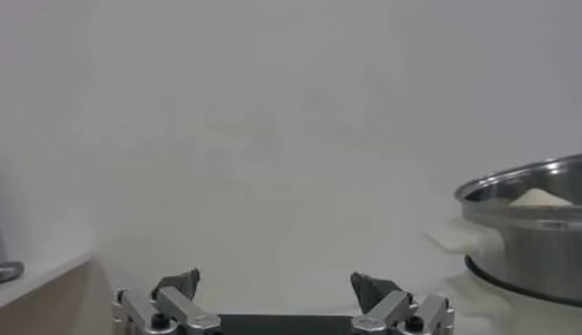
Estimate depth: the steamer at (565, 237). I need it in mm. 276 mm
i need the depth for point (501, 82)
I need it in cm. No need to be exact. 67 cm
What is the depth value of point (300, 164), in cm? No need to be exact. 68 cm
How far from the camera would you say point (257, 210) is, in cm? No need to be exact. 68 cm
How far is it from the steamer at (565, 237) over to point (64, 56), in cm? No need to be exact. 75 cm
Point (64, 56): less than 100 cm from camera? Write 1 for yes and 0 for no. 1
